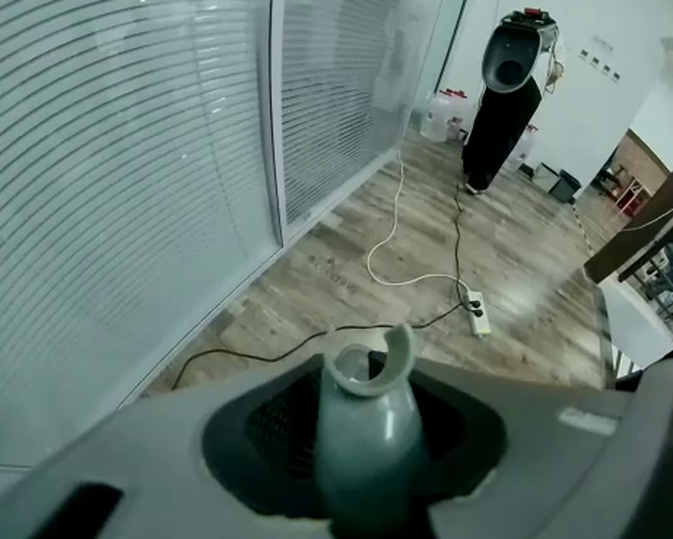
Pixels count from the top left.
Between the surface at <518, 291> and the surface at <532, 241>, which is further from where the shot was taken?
The surface at <532, 241>, it's more distant.
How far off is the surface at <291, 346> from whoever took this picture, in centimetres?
About 79.3 centimeters.
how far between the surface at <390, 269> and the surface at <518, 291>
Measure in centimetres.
That's roughly 79.1 centimeters.
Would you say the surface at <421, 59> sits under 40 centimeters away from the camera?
No.
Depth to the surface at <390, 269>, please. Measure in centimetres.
It's about 103.5 centimeters away.
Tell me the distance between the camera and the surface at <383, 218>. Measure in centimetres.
Close to 123.2 centimeters.
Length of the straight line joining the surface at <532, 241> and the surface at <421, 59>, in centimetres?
Straight line: 152.1 centimeters.
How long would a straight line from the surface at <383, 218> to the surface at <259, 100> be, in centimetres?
Approximately 91.0 centimeters.
